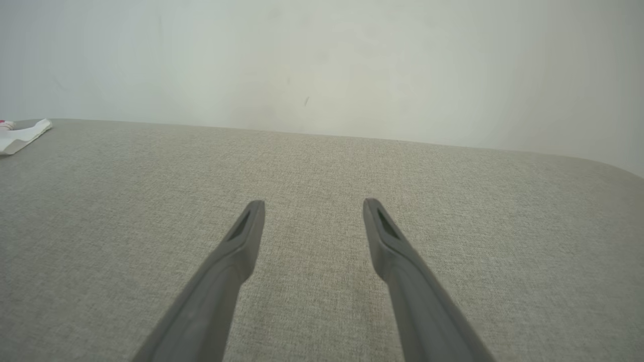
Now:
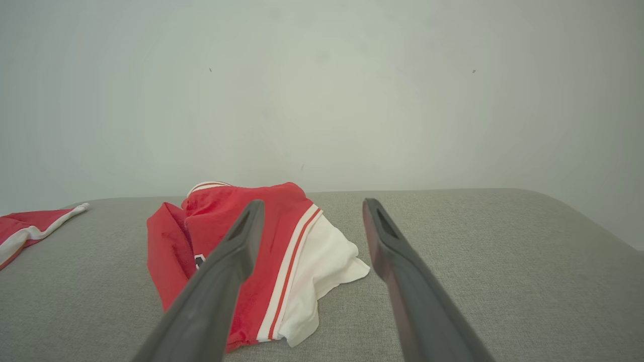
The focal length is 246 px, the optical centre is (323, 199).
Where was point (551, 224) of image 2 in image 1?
out of view
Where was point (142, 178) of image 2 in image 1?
[97, 93]
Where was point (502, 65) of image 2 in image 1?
out of view
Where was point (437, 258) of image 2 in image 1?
[528, 265]
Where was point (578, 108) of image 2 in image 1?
out of view
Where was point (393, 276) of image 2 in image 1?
on the gripper
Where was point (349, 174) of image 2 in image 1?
[369, 116]
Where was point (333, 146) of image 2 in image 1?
[352, 70]
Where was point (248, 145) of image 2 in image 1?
[234, 56]
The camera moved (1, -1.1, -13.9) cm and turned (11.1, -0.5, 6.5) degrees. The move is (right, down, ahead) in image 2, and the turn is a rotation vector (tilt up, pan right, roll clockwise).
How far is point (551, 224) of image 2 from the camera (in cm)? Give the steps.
In image 1: out of view, so can't triangulate
Depth by eye ≈ 33.8 cm
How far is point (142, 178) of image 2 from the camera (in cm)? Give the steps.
In image 1: (97, 93)
Lens distortion: too large to triangulate
Depth by eye ≈ 68.6 cm
